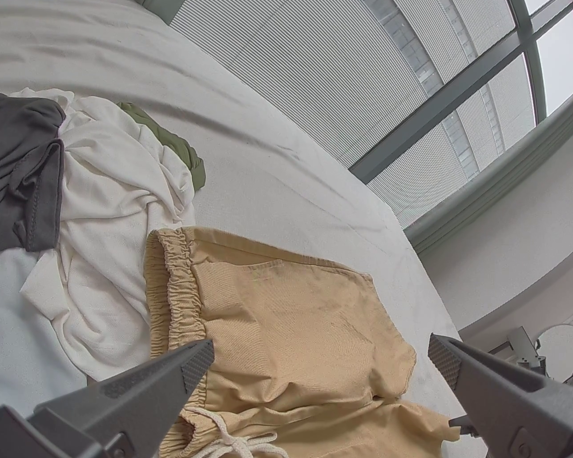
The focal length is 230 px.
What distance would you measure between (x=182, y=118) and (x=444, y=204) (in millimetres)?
1855

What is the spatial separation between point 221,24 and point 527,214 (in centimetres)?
248.6

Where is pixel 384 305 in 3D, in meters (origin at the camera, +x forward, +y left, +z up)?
(0.501, -0.230, -0.184)

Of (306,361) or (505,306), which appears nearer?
(306,361)

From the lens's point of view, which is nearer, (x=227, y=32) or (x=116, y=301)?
(x=116, y=301)

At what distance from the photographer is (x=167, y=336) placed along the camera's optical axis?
0.497 feet

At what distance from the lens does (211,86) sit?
58.5 cm

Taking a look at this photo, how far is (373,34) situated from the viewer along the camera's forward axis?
35.26 inches

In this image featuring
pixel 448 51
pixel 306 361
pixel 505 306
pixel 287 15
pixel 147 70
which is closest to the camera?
pixel 306 361

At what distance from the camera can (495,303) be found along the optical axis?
132.5 centimetres

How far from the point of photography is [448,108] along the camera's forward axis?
1.064 metres

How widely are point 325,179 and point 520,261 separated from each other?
5.980ft

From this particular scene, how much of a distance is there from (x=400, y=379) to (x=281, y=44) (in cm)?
129.6

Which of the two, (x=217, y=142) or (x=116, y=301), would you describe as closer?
(x=116, y=301)

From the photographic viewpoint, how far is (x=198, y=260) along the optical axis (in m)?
0.199

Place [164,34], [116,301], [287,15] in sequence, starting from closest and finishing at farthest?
1. [116,301]
2. [164,34]
3. [287,15]

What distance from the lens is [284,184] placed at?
522 mm

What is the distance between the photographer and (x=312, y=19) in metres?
0.840

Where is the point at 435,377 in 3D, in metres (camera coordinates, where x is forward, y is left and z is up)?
(0.427, -0.349, -0.366)

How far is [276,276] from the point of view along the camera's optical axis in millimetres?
319

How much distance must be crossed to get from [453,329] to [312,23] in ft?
5.211

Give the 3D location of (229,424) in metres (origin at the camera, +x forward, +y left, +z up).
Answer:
(0.137, 0.046, -0.142)

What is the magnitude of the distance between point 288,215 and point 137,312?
0.331 metres
